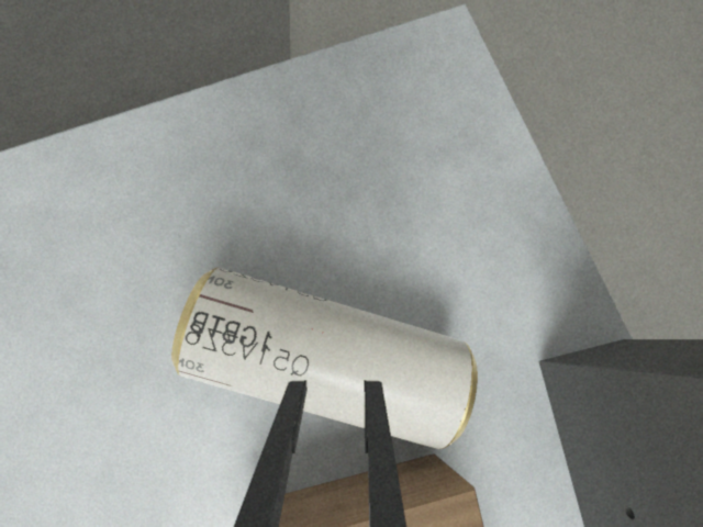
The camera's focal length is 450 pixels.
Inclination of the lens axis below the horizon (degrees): 78
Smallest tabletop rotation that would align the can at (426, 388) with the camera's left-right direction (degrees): 16
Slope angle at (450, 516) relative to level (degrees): 0
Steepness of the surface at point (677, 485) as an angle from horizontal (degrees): 90
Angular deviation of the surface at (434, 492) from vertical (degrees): 0
